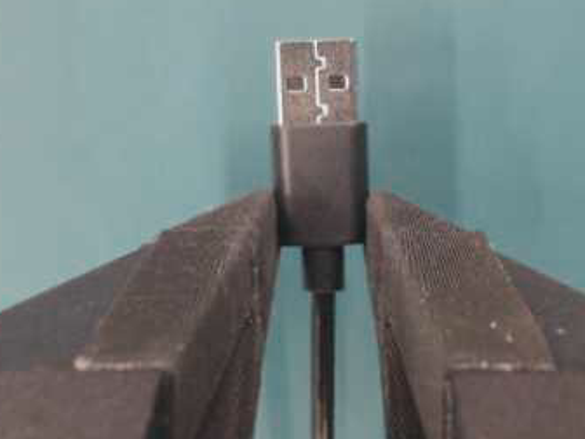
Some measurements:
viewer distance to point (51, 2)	18.1 centimeters
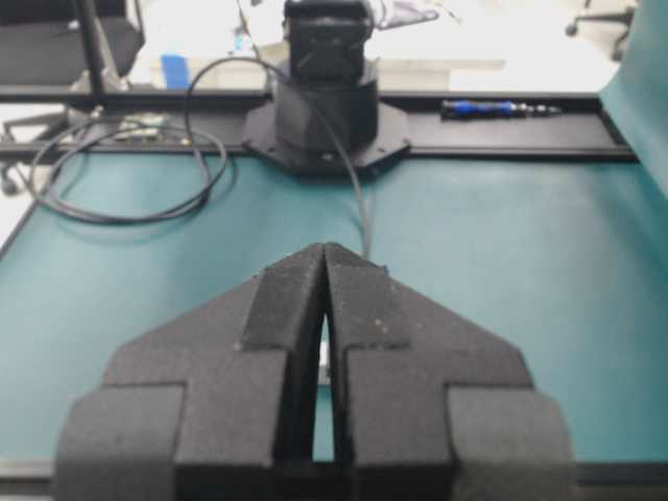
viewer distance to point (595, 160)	91.2 centimeters
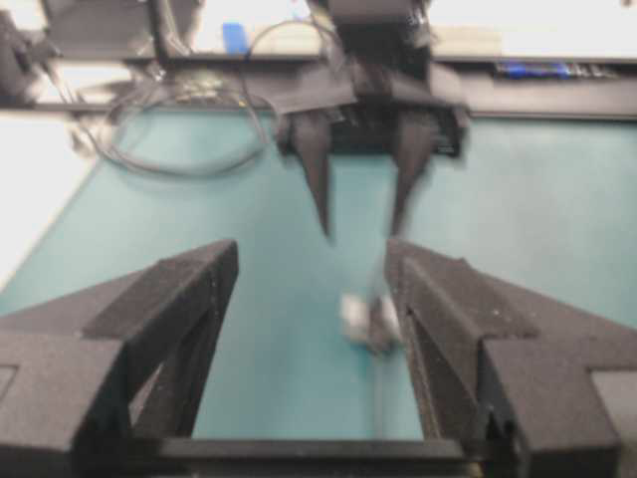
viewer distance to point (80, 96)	92.4 centimeters
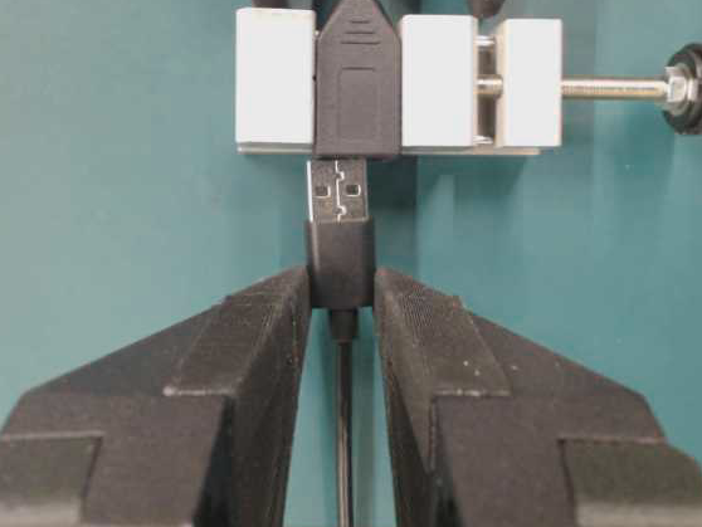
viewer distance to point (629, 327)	18.5 centimeters
